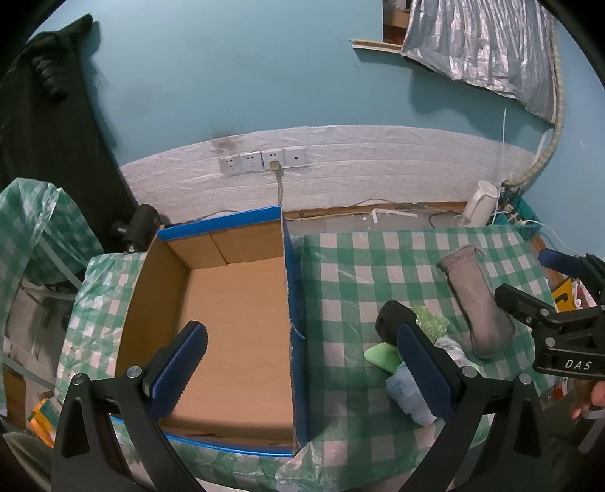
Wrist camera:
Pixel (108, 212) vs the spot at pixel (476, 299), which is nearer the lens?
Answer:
spot at pixel (476, 299)
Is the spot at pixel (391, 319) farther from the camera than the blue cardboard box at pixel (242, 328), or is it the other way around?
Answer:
blue cardboard box
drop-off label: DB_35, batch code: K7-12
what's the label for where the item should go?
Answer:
the drop-off label is DB_35.
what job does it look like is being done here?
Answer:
it looks like soft cloth items are being sorted or packed into an open box.
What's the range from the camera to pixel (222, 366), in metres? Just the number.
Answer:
0.296
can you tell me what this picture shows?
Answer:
an open, empty cardboard box with blue edges sits on a green and white checked tablecloth next to some bundled cloth items, with black gripper parts in front and a blue wall with power outlets behind.
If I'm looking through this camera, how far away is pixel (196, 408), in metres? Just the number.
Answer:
0.252
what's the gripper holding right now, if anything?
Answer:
nothing that i can see
